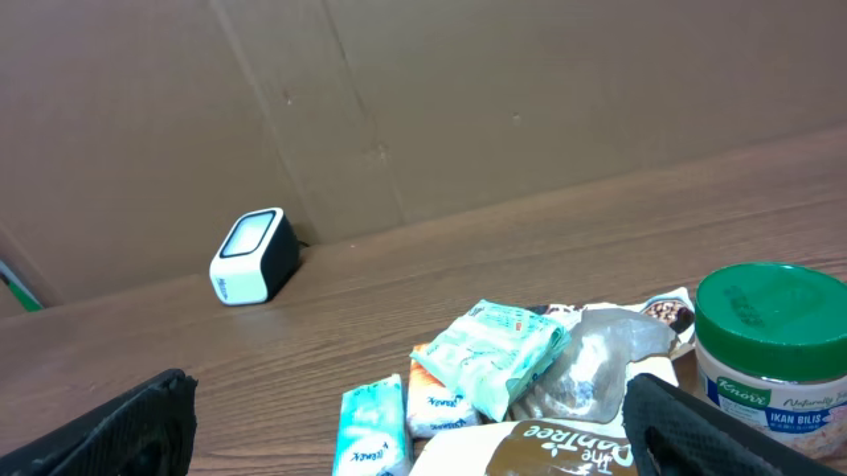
Along where the gripper points, the separation between its tips and the small teal pack located at (372, 447) is 5 inches.
The separation between the fingertips and the green-lidded jar measures 8 inches.
In the photo, the small teal pack located at (372, 447) is found to the left of the gripper.
To center on the brown-labelled packet located at (545, 448), the arm must translate right.
The brown-labelled packet located at (545, 448) lies ahead of the gripper tips, along the gripper axis, by 3 inches.
